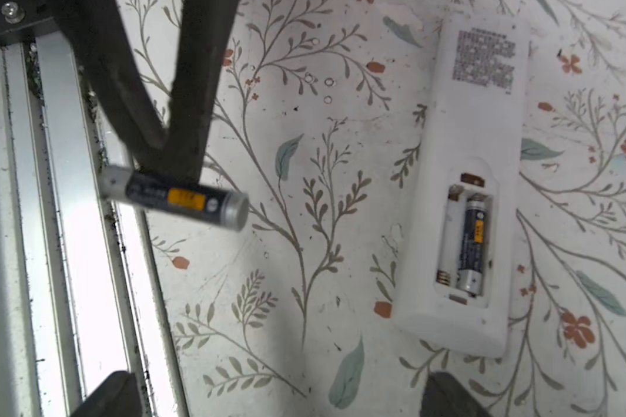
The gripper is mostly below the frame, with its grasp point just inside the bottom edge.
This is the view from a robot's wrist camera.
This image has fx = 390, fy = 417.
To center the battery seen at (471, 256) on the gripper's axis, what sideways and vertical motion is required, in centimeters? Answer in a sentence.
To line the gripper up with the battery seen at (471, 256) in its own frame, it should move 8.9 centimeters right and 2.8 centimeters down.
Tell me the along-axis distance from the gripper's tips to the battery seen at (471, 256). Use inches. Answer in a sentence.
Only counting the approach direction, the battery seen at (471, 256) is forward of the fingertip plane by 3.3 inches.
